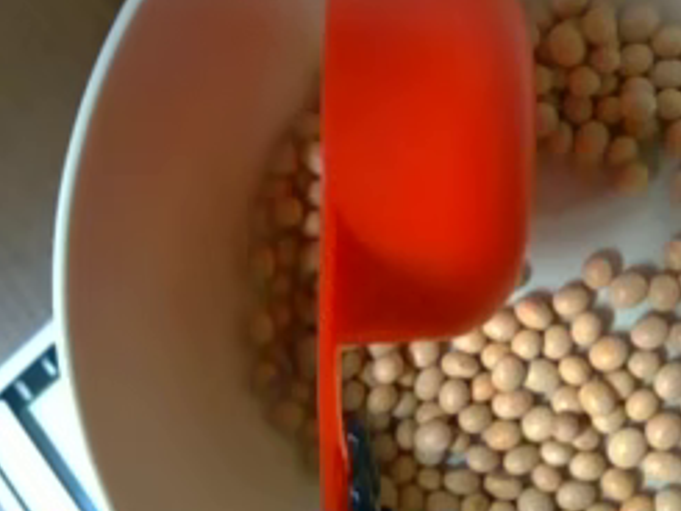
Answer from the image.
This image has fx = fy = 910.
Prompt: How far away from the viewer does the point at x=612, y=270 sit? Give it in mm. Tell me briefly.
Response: 178 millimeters, roughly.

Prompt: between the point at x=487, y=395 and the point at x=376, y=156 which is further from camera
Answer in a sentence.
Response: I think the point at x=487, y=395.

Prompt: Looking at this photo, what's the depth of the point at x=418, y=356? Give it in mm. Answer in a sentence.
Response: I'd estimate 183 millimeters.

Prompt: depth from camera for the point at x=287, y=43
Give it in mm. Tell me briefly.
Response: Around 166 millimeters.

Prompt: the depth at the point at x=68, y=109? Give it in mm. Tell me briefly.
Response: 251 millimeters from the camera.

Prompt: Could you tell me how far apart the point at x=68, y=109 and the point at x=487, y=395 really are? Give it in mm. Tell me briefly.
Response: roughly 144 millimeters

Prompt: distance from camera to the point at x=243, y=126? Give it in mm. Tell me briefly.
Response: Close to 169 millimeters.

